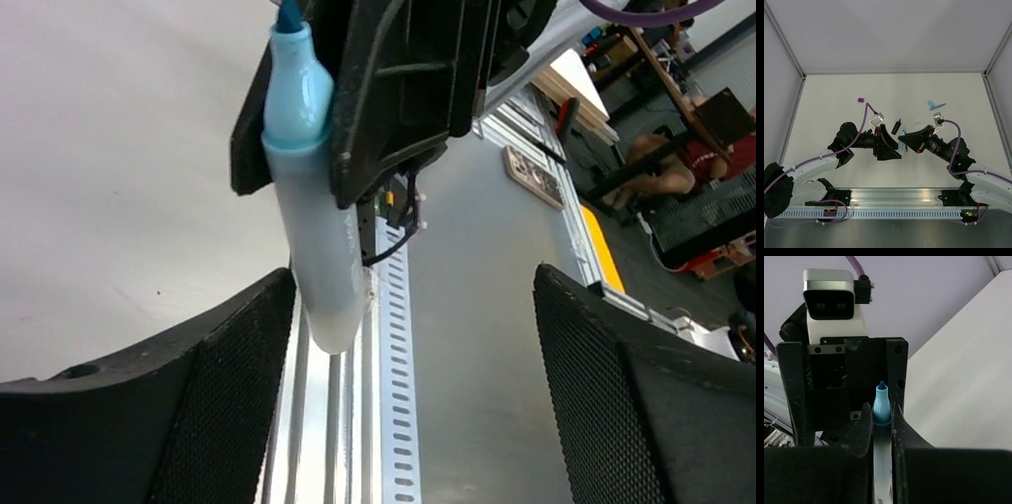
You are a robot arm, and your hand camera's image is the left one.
Q: The highlighter at (313, 226) sits on which side of the fingers, left or right?
A: left
Q: Estimate how far from the lens the highlighter at (313, 226) is. (Unit: millimetres) Just the number.
A: 113
